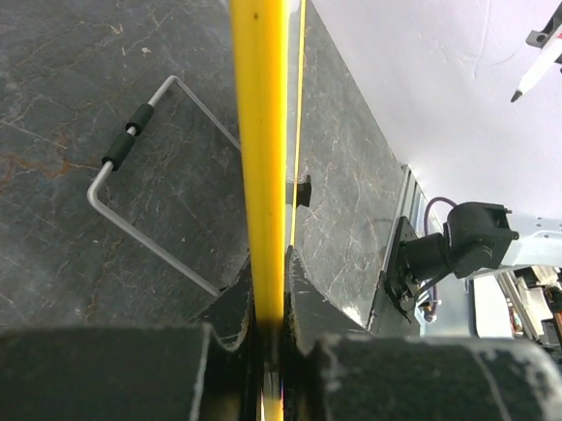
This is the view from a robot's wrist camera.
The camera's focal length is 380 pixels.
What's the as-the-crow-flies distance from the spot at pixel (513, 255) to the spot at pixel (37, 208)? [centimeters] Round it. Digits only. 53
What distance is the spot at pixel (513, 255) from the camera at? [centimeters] Round it. Digits only. 49
What's the camera depth reading for the spot at pixel (144, 175)? [centimeters] Round it. Digits only. 26
How far away does the spot at pixel (471, 55) sit from the point where this was shot? [centimeters] Round it. Digits only. 69
From the camera's point of view, which is nearer: the spot at pixel (517, 149) or the spot at pixel (37, 208)? spot at pixel (37, 208)
am i right that the spot at pixel (140, 48) is further from camera than the spot at pixel (283, 312)
Write 1 for yes and 0 for no. 1
